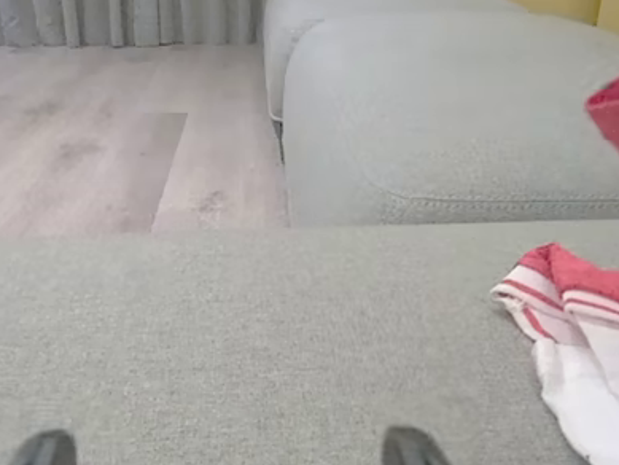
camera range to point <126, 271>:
0.392 m
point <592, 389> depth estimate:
0.271 m
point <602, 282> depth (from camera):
0.313 m
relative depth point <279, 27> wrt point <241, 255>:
1.650 m
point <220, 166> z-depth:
1.917 m
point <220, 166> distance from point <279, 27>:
0.397 m
